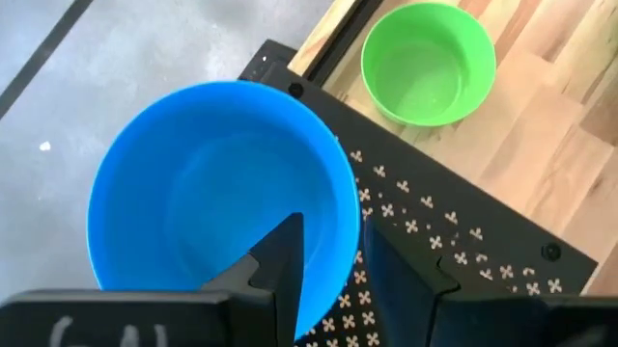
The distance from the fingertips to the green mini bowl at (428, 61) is 277 millimeters.
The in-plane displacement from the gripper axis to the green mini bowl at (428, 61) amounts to 110 millimeters to the right and 58 millimeters up.
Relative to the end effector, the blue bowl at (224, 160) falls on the left.
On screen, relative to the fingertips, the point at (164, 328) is lower.
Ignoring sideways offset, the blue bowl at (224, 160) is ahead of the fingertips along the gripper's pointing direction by 61 millimeters.
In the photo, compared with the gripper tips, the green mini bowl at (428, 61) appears higher.
